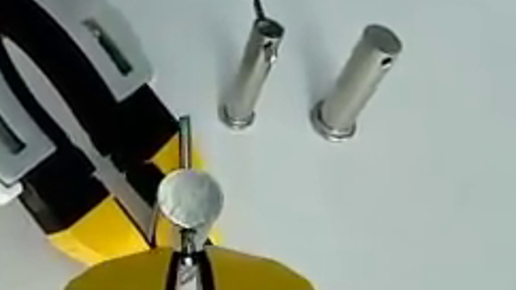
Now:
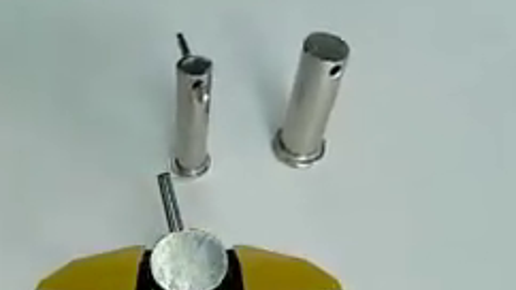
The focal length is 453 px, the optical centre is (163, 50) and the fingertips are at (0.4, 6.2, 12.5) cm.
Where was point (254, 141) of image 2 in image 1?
[295, 107]
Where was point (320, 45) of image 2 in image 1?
[378, 37]
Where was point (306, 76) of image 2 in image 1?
[358, 61]
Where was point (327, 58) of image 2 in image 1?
[382, 49]
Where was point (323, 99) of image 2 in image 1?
[367, 84]
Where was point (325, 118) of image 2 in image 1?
[363, 102]
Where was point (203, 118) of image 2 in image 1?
[261, 76]
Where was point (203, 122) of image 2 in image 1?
[260, 79]
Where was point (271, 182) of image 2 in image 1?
[304, 148]
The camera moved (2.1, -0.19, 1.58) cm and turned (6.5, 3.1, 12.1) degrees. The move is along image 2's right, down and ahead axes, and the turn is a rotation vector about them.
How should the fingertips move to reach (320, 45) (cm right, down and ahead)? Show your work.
In image 1: (378, 37)
Lens distortion: too large to triangulate
Estimated depth ≈ 17.6 cm
Right of the camera ≈ 6.4 cm
Down from the camera ≈ -0.2 cm
Offset = (right, down, depth) − fingertips = (6.4, -0.2, 17.6) − (0.4, 6.2, 12.5) = (6.0, -6.4, 5.1) cm
Would closing now pinch that exact spot? no
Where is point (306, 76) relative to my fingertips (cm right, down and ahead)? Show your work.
In image 1: (358, 61)
Lens distortion: too large to triangulate
Estimated depth ≈ 18.0 cm
Right of the camera ≈ 5.9 cm
Down from the camera ≈ 1.0 cm
Offset = (right, down, depth) − fingertips = (5.9, 1.0, 18.0) − (0.4, 6.2, 12.5) = (5.5, -5.2, 5.5) cm
Would closing now pinch that exact spot? no
